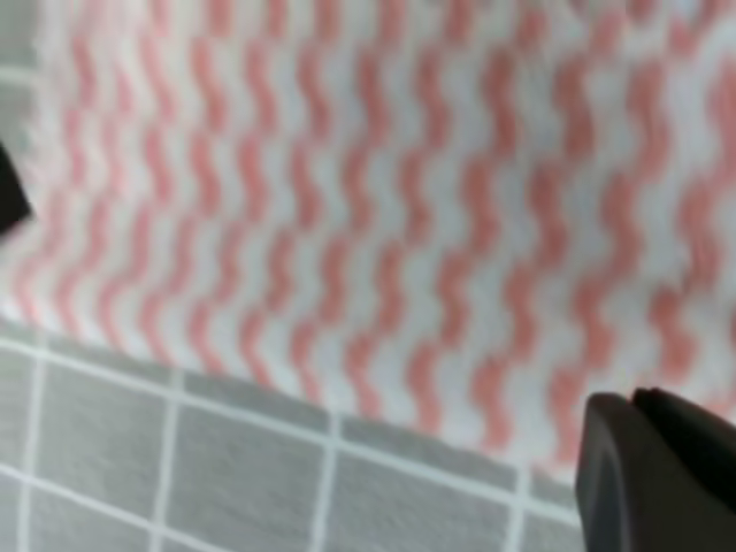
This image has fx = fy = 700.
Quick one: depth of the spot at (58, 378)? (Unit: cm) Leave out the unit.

20.0

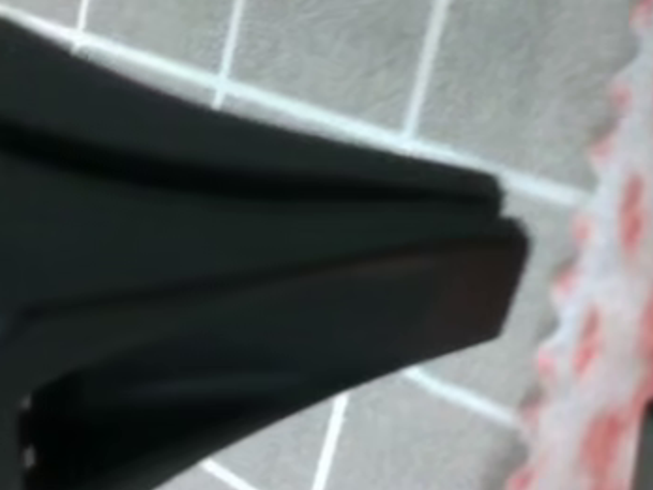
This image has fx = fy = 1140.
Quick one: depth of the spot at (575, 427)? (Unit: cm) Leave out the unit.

18.2

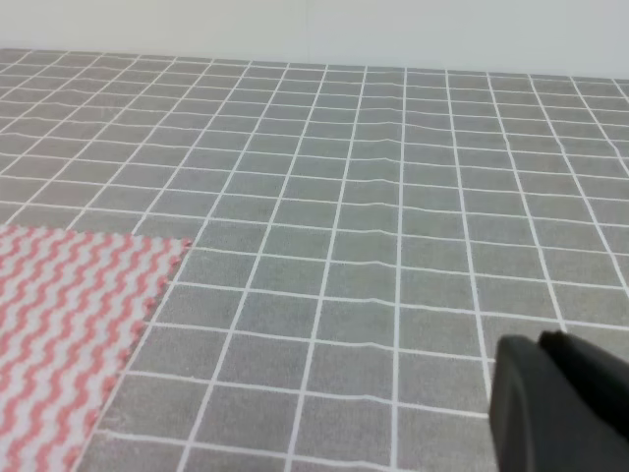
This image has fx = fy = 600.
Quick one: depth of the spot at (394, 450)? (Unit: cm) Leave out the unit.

26.4

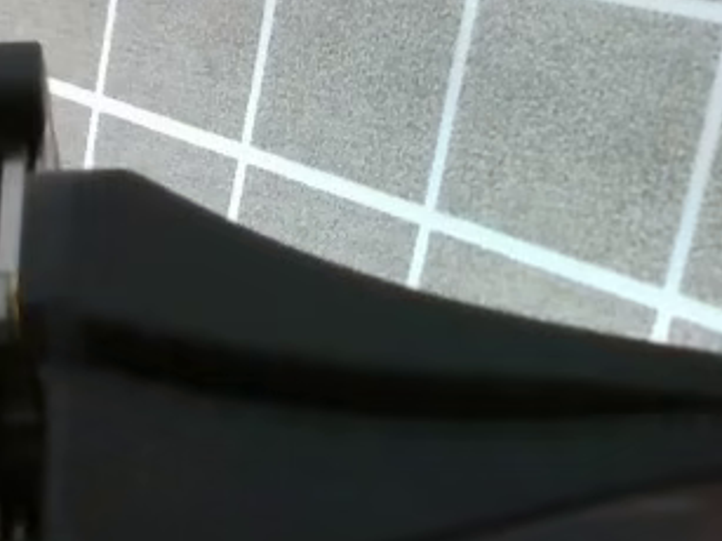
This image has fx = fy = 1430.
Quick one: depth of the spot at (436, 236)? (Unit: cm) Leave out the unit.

22.1

